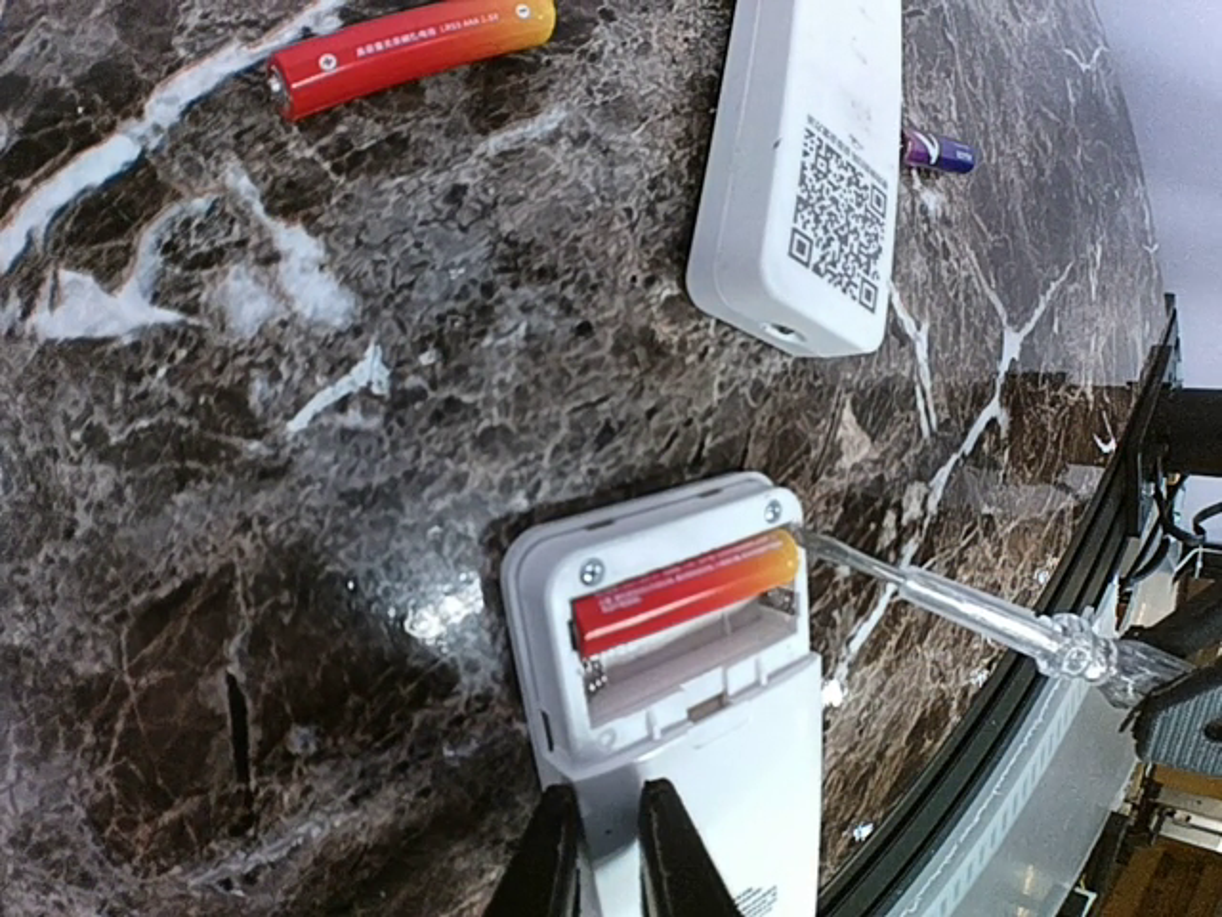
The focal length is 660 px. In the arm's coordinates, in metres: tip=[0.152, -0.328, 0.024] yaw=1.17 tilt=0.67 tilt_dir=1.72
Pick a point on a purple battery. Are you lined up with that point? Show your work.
Purple battery: pixel (923, 151)
Going straight down, the gripper lands at: (610, 808)
Gap right in the picture: about 0.102 m
Gap up in the picture: about 0.126 m
Picture right, in the arm's axes = (cos(yaw), sin(yaw)) = (cos(1.17), sin(1.17)) = (0.390, 0.921)
Picture up, in the arm's axes = (-sin(yaw), cos(yaw)) = (-0.921, 0.390)
Move = gap right * picture right + gap up * picture up = 0.102 * (0.390, 0.921) + 0.126 * (-0.921, 0.390) = (-0.076, 0.143) m
Target = tip + move = (0.152, -0.328) + (-0.076, 0.143) = (0.076, -0.185) m
Length of the move = sqrt((-0.076)^2 + 0.143^2) = 0.162 m
Lined up (within 0.02 m)? 0.162 >= 0.02, so no
